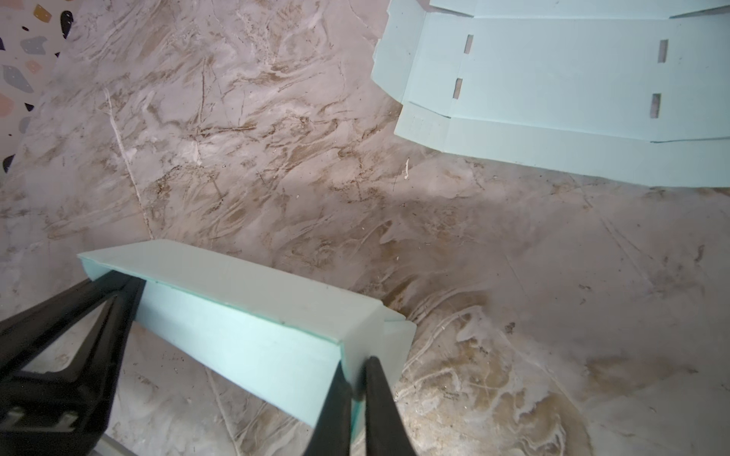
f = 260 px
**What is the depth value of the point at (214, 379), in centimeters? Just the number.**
24.3

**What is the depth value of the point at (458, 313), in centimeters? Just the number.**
20.1

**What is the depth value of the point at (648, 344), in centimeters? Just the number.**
16.8

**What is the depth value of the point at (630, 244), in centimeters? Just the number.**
18.1

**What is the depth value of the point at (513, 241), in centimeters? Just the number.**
20.1

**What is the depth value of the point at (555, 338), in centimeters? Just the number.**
18.2

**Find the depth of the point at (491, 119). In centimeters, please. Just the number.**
22.4

